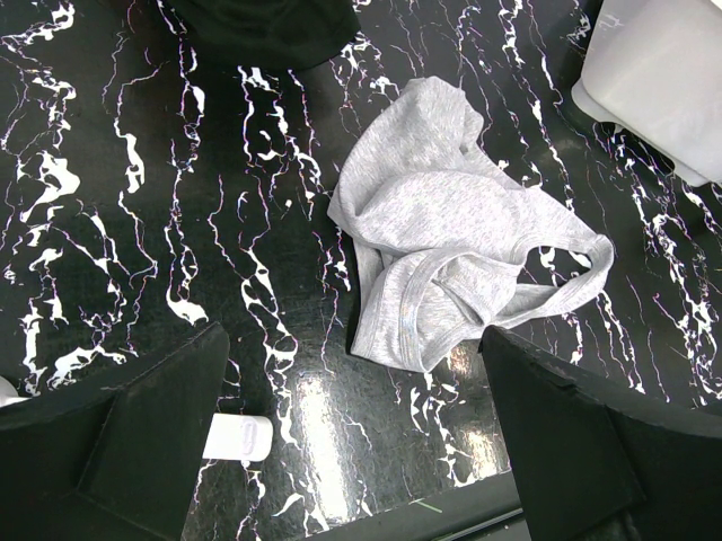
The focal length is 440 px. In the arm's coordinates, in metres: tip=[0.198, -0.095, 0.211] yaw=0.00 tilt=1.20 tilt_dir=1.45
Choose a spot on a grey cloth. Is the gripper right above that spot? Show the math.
Grey cloth: at (445, 230)
Spot straight below the gripper: (279, 377)
Error right in the image ≈ 0.117 m
Error up in the image ≈ 0.115 m
Image right, in the arm's axes = (cos(yaw), sin(yaw)) = (cos(0.00), sin(0.00)) = (1.000, 0.000)
Image up, in the arm's axes = (-sin(yaw), cos(yaw)) = (0.000, 1.000)
Move = error right × image right + error up × image up = 0.117 × (1.000, 0.000) + 0.115 × (0.000, 1.000) = (0.117, 0.115) m
New position = tip + move = (0.198, -0.095) + (0.117, 0.115) = (0.315, 0.020) m
Length of the move = √(0.117² + 0.115²) = 0.164 m
Lined up (within 0.02 m)? 0.164 ≥ 0.02, so no
